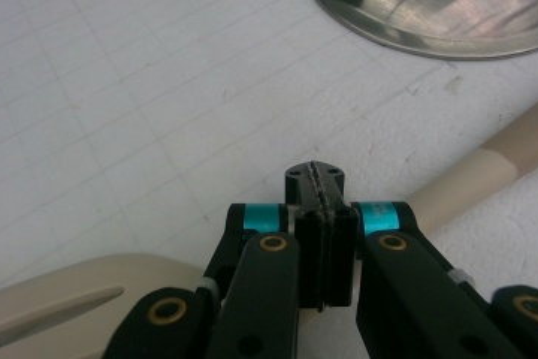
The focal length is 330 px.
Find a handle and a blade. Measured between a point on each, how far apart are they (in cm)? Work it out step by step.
Handle: pixel (529, 127), depth ≈ 11.2 cm
Blade: pixel (51, 298), depth ≈ 8.7 cm
Difference in the image plane ≈ 15.7 cm
Depth difference = 11.2 − 8.7 = 2.5 cm
Total distance = √(difference in the image plane² + depth difference²) = √(15.7² + 2.5²) = 15.9 cm
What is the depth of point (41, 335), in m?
0.083
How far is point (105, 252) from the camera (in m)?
0.110
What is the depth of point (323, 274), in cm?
7.6
